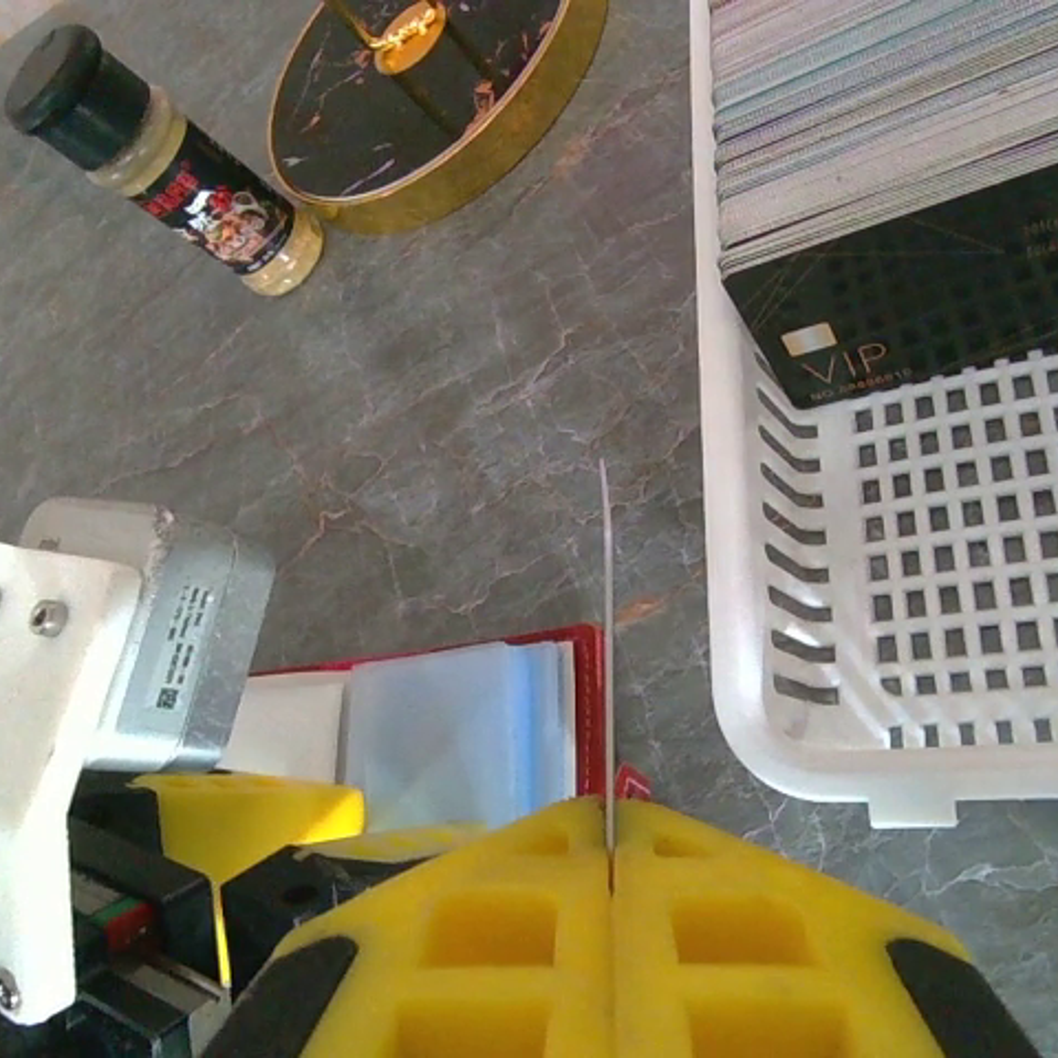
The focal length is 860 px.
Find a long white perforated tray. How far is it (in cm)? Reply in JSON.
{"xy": [1023, 578], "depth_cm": 18.8}
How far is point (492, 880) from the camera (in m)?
0.07
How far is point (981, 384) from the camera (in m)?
0.20
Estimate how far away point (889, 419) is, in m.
0.21
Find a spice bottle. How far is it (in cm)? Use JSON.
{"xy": [73, 98], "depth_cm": 27.3}
